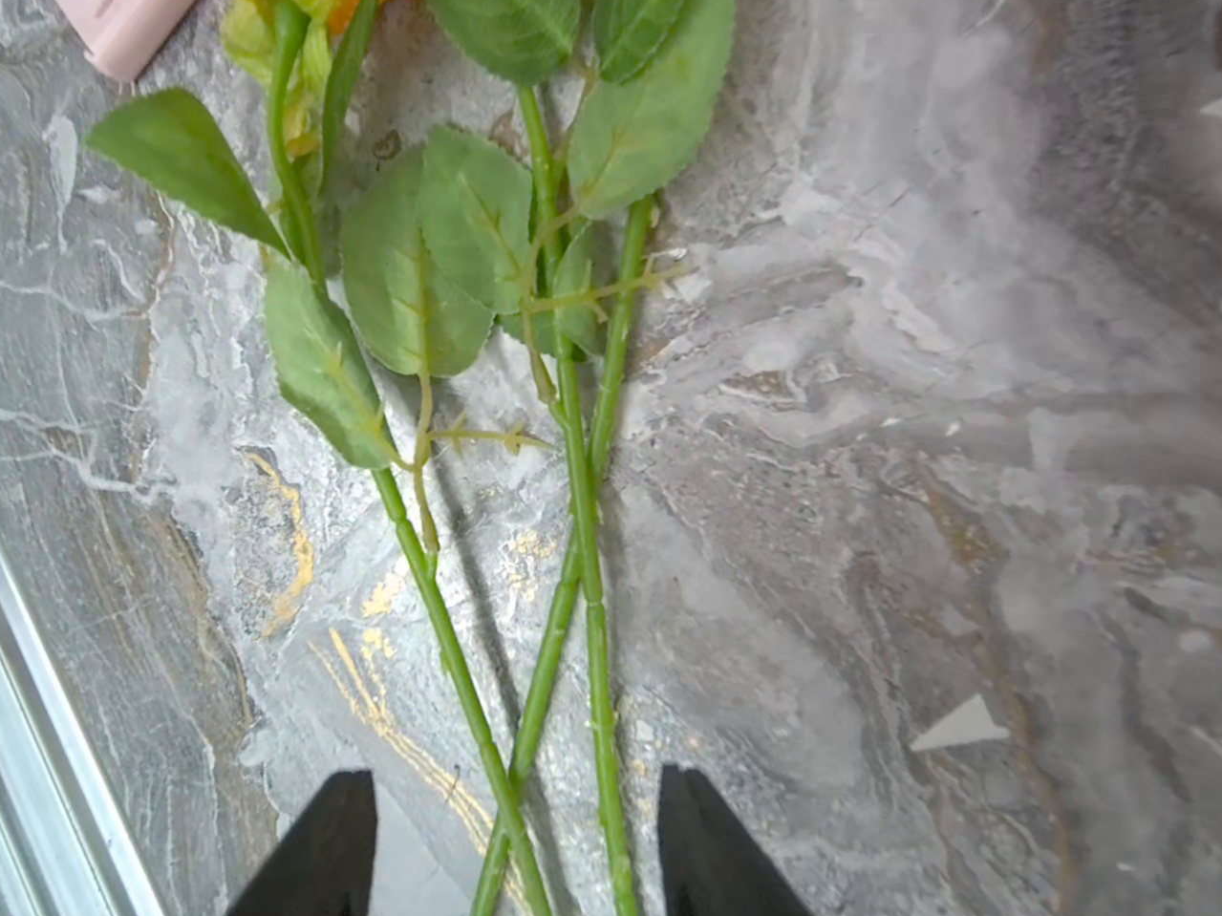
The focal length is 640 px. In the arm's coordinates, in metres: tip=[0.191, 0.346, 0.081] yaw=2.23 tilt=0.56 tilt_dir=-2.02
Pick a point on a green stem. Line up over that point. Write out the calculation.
Green stem: pixel (542, 687)
Where the gripper would land: (594, 674)
Gap right in the picture ≈ -0.015 m
Gap up in the picture ≈ -0.006 m
Picture right, in the arm's axes = (cos(yaw), sin(yaw)) = (cos(2.23), sin(2.23)) = (-0.612, 0.790)
Picture up, in the arm's axes = (-sin(yaw), cos(yaw)) = (-0.790, -0.612)
Move = gap right × picture right + gap up × picture up = -0.015 × (-0.612, 0.790) + (-0.006) × (-0.790, -0.612) = (0.014, -0.008) m
Goal = tip + move = (0.191, 0.346) + (0.014, -0.008) = (0.205, 0.338) m
Length of the move = √(0.014² + (-0.008)²) = 0.016 m
Lined up before moving (within 0.02 m)? 0.016 < 0.02, so yes
